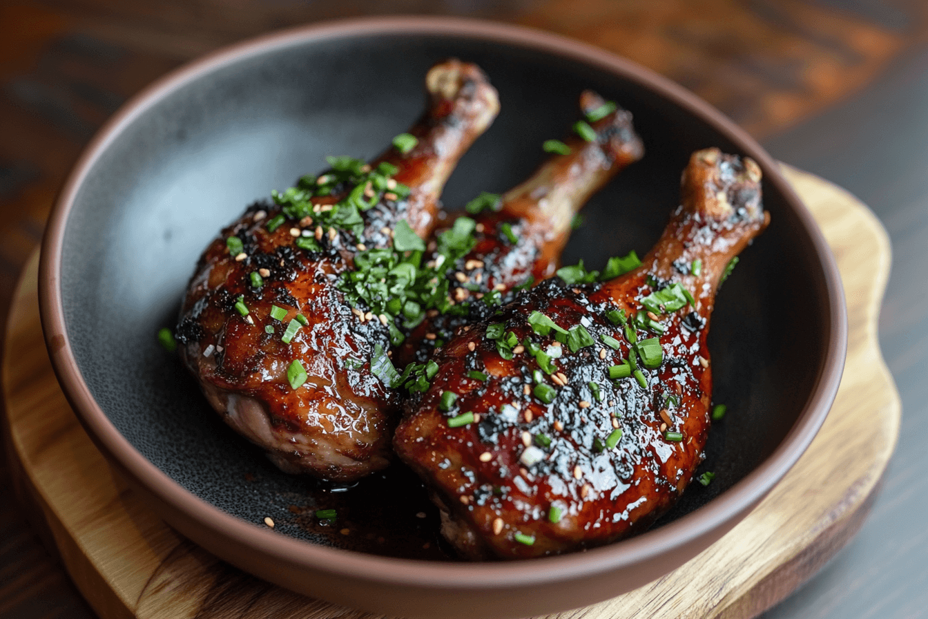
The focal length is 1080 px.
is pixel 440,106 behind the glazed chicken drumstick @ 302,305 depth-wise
Yes.
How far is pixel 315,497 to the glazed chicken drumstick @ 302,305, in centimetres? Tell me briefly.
Roughly 5.3 cm.
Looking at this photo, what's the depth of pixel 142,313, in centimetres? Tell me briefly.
Somewhere near 32.9 cm.
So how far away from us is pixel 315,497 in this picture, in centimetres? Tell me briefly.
Roughly 29.7 cm from the viewpoint.
